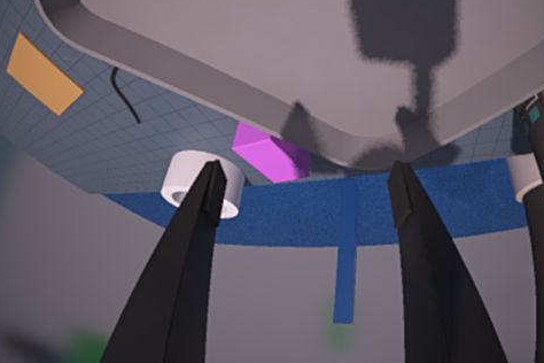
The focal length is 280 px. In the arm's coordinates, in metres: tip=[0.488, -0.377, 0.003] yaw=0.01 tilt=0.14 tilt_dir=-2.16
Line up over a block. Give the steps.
Block: pixel (271, 154)
Going straight down, the gripper lands at: (318, 40)
Gap right in the image ≈ -0.038 m
Gap up in the image ≈ -0.101 m
Image right, in the arm's axes = (cos(yaw), sin(yaw)) = (cos(0.01), sin(0.01)) = (1.000, 0.010)
Image up, in the arm's axes = (-sin(yaw), cos(yaw)) = (-0.010, 1.000)
Move = gap right × image right + gap up × image up = -0.038 × (1.000, 0.010) + (-0.101) × (-0.010, 1.000) = (-0.037, -0.101) m
Target = tip + move = (0.488, -0.377) + (-0.037, -0.101) = (0.451, -0.478) m
Length of the move = √((-0.037)² + (-0.101)²) = 0.108 m
Lined up to begin with (within 0.02 m)? 0.108 ≥ 0.02, so no
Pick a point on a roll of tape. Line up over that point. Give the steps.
Roll of tape: pixel (187, 172)
Going straight down, the gripper lands at: (318, 40)
Gap right in the image ≈ -0.144 m
Gap up in the image ≈ -0.159 m
Image right, in the arm's axes = (cos(yaw), sin(yaw)) = (cos(0.01), sin(0.01)) = (1.000, 0.010)
Image up, in the arm's axes = (-sin(yaw), cos(yaw)) = (-0.010, 1.000)
Move = gap right × image right + gap up × image up = -0.144 × (1.000, 0.010) + (-0.159) × (-0.010, 1.000) = (-0.142, -0.160) m
Target = tip + move = (0.488, -0.377) + (-0.142, -0.160) = (0.346, -0.537) m
Length of the move = √((-0.142)² + (-0.160)²) = 0.214 m
Lined up to begin with (within 0.02 m)? 0.214 ≥ 0.02, so no
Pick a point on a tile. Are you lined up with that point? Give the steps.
Tile: pixel (41, 76)
Going straight down, the gripper lands at: (318, 40)
Gap right in the image ≈ -0.306 m
Gap up in the image ≈ -0.017 m
Image right, in the arm's axes = (cos(yaw), sin(yaw)) = (cos(0.01), sin(0.01)) = (1.000, 0.010)
Image up, in the arm's axes = (-sin(yaw), cos(yaw)) = (-0.010, 1.000)
Move = gap right × image right + gap up × image up = -0.306 × (1.000, 0.010) + (-0.017) × (-0.010, 1.000) = (-0.306, -0.020) m
Target = tip + move = (0.488, -0.377) + (-0.306, -0.020) = (0.182, -0.397) m
Length of the move = √((-0.306)² + (-0.020)²) = 0.307 m
Lined up (within 0.02 m)? 0.307 ≥ 0.02, so no
